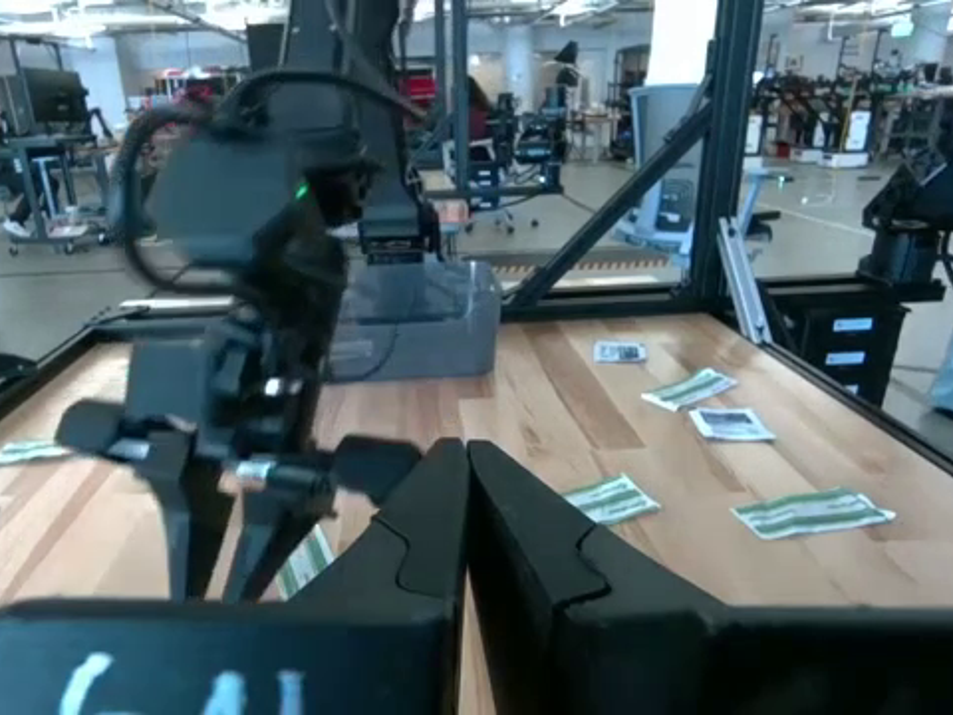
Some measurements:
Does the green-printed strip @ (x=840, y=493) lie left or right of the jaws?
Right
By how much should the gripper move forward to bring its tips level with the green-printed strip @ (x=840, y=493)?
Approximately 10.6 inches
Up or down, going by the wrist camera, to point the end effector at the green-printed strip @ (x=840, y=493)?
Down
